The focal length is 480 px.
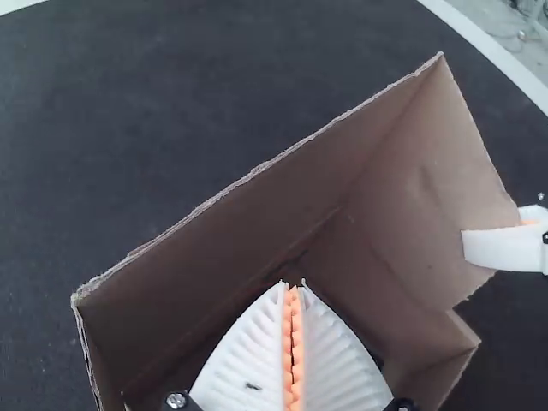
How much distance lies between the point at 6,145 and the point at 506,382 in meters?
0.534

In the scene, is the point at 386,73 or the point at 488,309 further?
the point at 386,73

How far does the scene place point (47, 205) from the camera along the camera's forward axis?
14.53 inches

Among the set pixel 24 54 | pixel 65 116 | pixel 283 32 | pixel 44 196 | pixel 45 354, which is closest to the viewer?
pixel 45 354

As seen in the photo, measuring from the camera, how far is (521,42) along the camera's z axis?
2757 mm

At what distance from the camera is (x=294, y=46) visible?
0.594 meters

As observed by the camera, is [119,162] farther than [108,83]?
No

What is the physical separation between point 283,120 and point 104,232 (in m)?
0.225

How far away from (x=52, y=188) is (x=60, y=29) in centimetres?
31.5

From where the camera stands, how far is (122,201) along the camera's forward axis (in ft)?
1.277

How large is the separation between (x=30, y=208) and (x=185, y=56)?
0.908ft

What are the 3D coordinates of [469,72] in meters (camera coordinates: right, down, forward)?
(0.269, -0.219, 0.655)

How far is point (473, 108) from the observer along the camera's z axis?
23.28 inches

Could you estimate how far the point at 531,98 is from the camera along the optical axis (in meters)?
0.667

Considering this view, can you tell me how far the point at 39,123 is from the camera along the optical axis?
1.403ft

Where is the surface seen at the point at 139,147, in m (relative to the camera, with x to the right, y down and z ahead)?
(-0.150, -0.064, 0.432)

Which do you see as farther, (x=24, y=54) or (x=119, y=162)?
(x=24, y=54)

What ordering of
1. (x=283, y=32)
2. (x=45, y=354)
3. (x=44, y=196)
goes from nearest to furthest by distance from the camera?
(x=45, y=354), (x=44, y=196), (x=283, y=32)

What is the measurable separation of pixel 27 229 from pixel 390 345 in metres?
0.309

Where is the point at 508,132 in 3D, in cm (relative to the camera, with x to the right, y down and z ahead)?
(28.9, -11.2, 57.5)

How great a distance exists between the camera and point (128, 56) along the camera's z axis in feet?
1.712

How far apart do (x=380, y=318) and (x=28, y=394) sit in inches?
10.21

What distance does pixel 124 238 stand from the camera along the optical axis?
0.367 m
